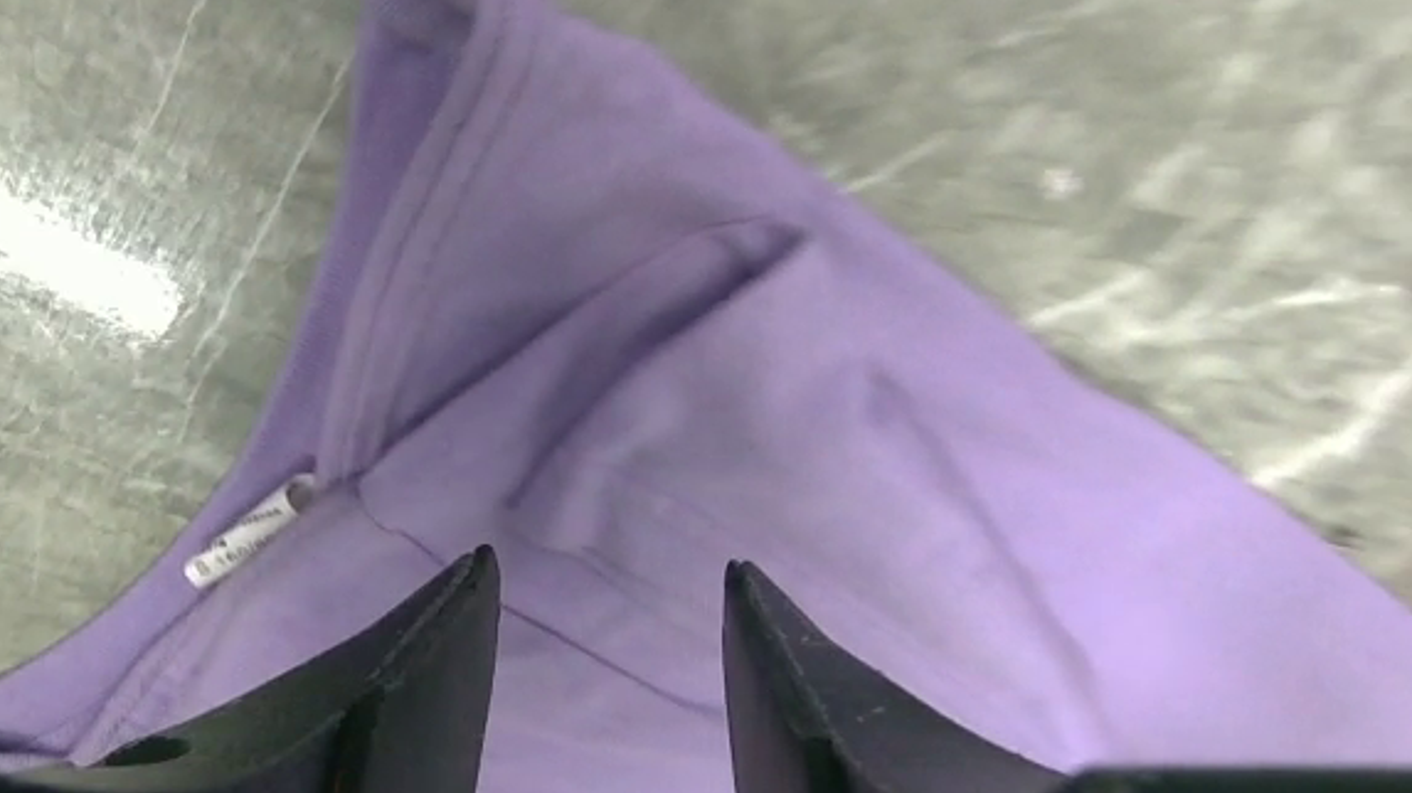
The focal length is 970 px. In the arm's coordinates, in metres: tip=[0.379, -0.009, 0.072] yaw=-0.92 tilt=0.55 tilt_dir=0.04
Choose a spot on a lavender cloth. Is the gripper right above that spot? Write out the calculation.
Lavender cloth: at (609, 346)
Where the gripper would land: (534, 446)
Error right in the picture ≈ 0.017 m
Error up in the picture ≈ 0.019 m
Picture right, in the arm's axes = (cos(yaw), sin(yaw)) = (cos(-0.92), sin(-0.92)) = (0.606, -0.796)
Picture up, in the arm's axes = (-sin(yaw), cos(yaw)) = (0.796, 0.606)
Move = error right × picture right + error up × picture up = 0.017 × (0.606, -0.796) + 0.019 × (0.796, 0.606) = (0.025, -0.002) m
New position = tip + move = (0.379, -0.009) + (0.025, -0.002) = (0.404, -0.011) m
Length of the move = √(0.025² + (-0.002)²) = 0.025 m
Lined up (within 0.02 m)? 0.025 ≥ 0.02, so no
